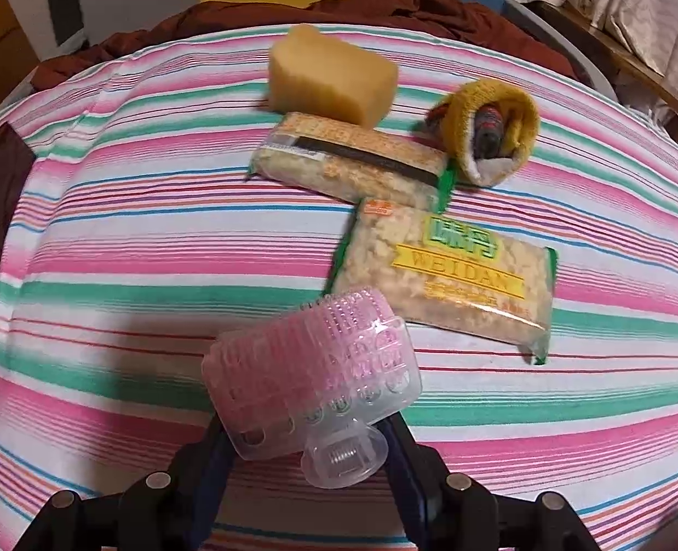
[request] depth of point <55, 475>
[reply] 9.6 centimeters
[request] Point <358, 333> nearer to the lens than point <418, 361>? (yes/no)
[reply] Yes
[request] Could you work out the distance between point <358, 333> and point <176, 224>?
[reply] 12.0 centimeters
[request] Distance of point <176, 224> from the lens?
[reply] 16.5 centimeters
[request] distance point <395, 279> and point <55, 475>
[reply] 18.6 centimeters
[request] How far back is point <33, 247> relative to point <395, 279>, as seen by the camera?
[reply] 3.3 centimeters
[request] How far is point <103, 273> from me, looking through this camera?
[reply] 15.0 centimeters
